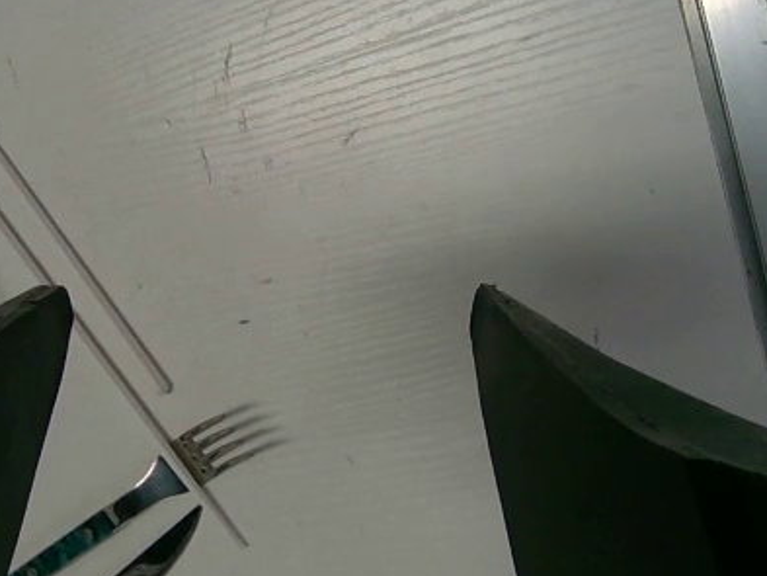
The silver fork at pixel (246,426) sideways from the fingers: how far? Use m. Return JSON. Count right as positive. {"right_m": -0.018}
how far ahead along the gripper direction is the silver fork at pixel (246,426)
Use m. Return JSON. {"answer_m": 0.062}
